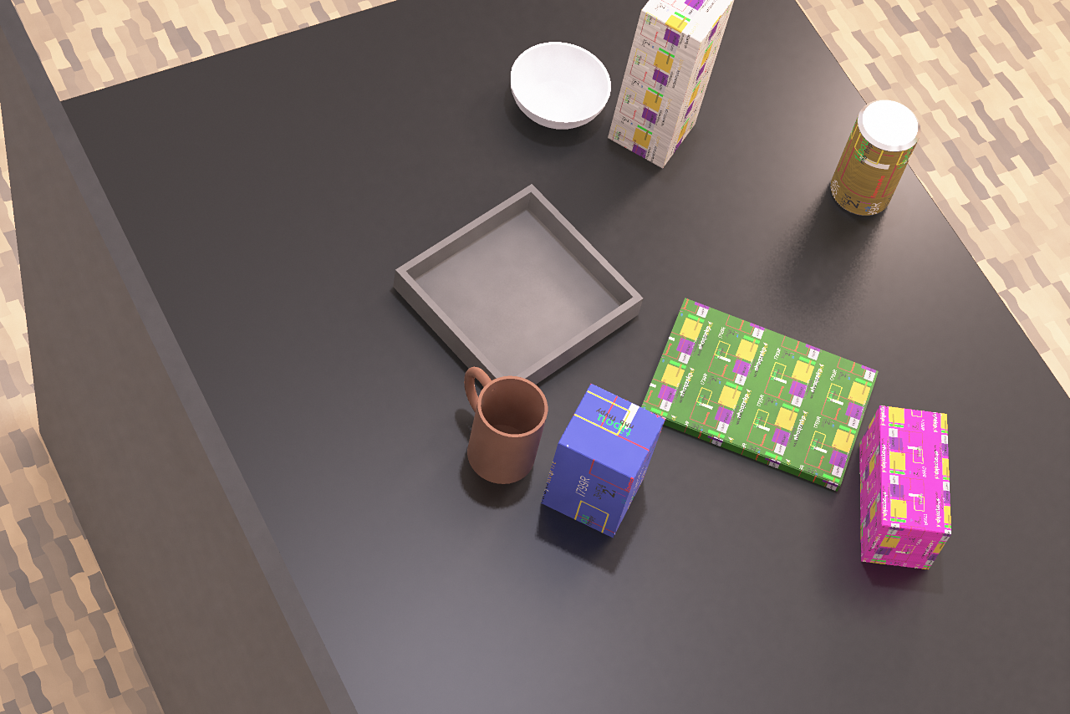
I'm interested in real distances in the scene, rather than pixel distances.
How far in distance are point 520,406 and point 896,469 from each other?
0.362 m

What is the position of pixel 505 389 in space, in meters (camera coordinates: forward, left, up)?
(2.091, 0.028, -0.030)

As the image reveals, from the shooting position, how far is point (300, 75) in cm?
234.5

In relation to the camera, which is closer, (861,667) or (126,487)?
(861,667)

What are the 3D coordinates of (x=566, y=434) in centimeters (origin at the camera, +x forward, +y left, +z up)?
(202.0, -2.9, -7.1)

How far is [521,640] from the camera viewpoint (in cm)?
203.8

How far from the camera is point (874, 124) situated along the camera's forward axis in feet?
7.396

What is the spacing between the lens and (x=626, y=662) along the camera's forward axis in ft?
6.695

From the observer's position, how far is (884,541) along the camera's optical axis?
208.9 cm

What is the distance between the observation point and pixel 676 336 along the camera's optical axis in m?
2.220

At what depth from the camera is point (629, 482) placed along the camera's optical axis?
201.3 centimetres

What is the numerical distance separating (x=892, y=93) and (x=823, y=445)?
1.272 meters

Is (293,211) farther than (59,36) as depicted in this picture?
No

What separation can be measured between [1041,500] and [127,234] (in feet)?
3.106

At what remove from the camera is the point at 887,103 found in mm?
2271

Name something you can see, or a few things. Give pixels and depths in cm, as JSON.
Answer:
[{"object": "box", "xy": [904, 487], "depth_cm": 208.7}, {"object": "tray", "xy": [517, 290], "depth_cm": 223.5}]

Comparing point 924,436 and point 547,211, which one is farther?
point 547,211

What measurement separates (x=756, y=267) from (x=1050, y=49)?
1.312 m
